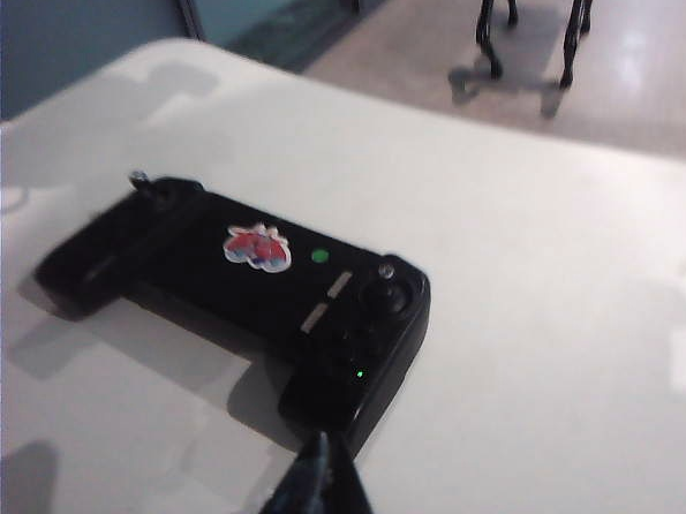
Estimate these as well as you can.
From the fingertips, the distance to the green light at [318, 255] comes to 21.6 centimeters.
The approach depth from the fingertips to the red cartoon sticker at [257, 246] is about 20.2 centimeters.
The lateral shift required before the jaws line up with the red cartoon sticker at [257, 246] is 6.6 centimeters to the left.
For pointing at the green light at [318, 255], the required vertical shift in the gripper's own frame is down.
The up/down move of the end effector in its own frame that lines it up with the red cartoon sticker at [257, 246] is 8.9 centimeters down.
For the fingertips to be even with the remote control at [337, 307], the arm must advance 15.3 centimeters.
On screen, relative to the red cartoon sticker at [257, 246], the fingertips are lower.
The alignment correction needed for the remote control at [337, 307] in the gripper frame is 1.4 centimeters to the left and 9.4 centimeters down.
